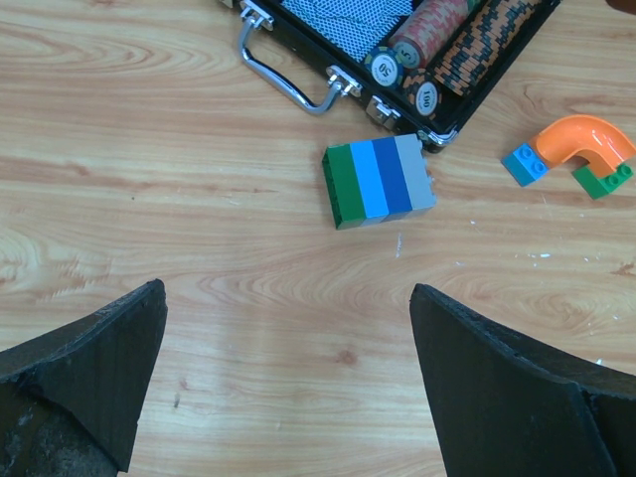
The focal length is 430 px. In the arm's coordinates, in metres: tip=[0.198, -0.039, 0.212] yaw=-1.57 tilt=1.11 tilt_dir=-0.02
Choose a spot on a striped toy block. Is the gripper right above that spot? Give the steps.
Striped toy block: at (376, 174)
Spot straight below the gripper: (277, 318)
Gap right in the image ≈ 0.077 m
Gap up in the image ≈ 0.114 m
Image right, in the arm's axes = (cos(yaw), sin(yaw)) = (cos(-1.57), sin(-1.57)) = (0.001, -1.000)
Image up, in the arm's axes = (-sin(yaw), cos(yaw)) = (1.000, 0.001)
Move = gap right × image right + gap up × image up = 0.077 × (0.001, -1.000) + 0.114 × (1.000, 0.001) = (0.114, -0.077) m
Target = tip + move = (0.198, -0.039) + (0.114, -0.077) = (0.312, -0.116) m
Distance to move = √(0.114² + (-0.077)²) = 0.138 m
Lined up (within 0.02 m)? 0.138 ≥ 0.02, so no
